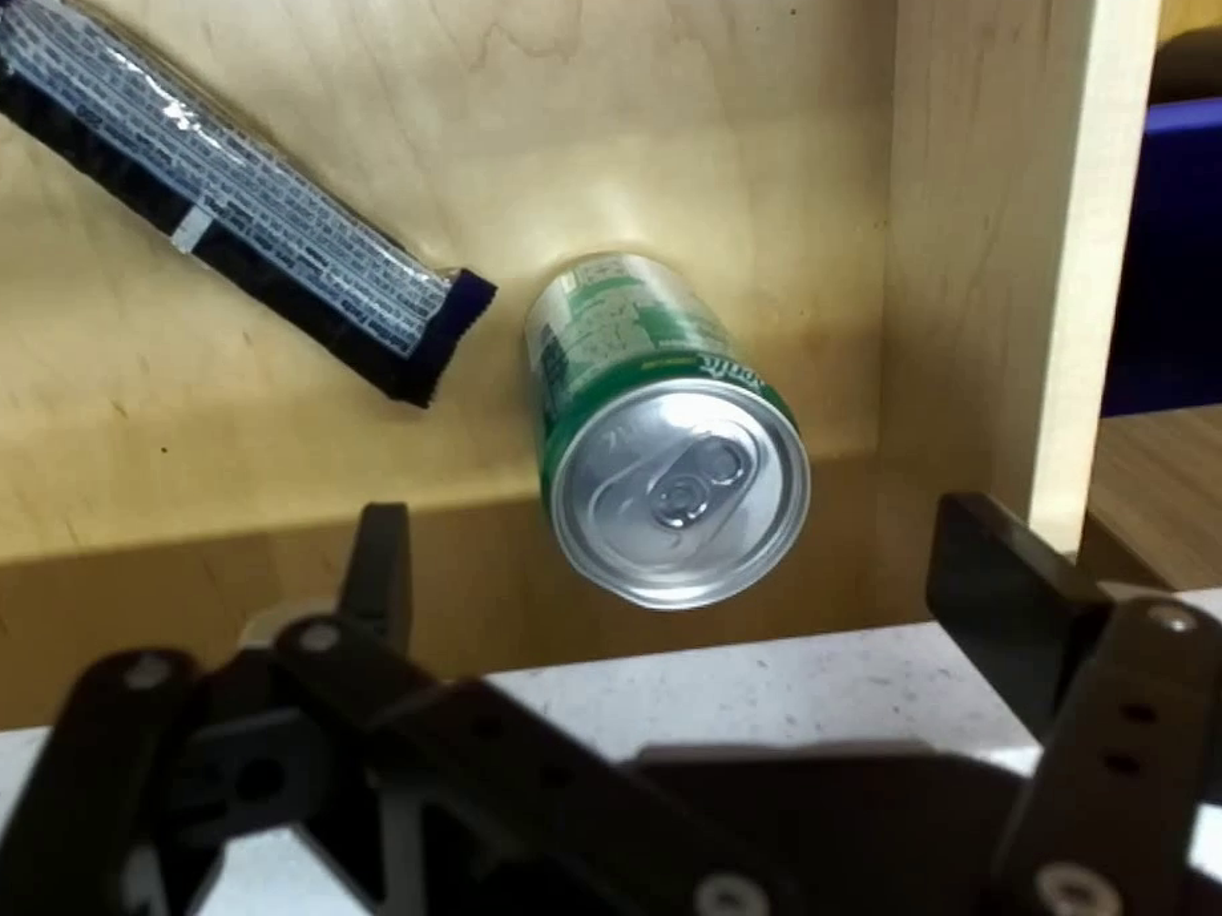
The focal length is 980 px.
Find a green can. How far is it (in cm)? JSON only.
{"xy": [666, 426], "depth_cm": 19.9}
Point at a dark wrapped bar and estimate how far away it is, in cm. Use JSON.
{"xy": [214, 196], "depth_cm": 25.3}
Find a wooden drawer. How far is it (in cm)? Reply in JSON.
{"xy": [3, 412], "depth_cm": 30.1}
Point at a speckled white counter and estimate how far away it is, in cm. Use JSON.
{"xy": [773, 691], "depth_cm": 17.6}
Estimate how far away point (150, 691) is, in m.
0.104
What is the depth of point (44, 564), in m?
0.325
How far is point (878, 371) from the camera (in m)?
0.305
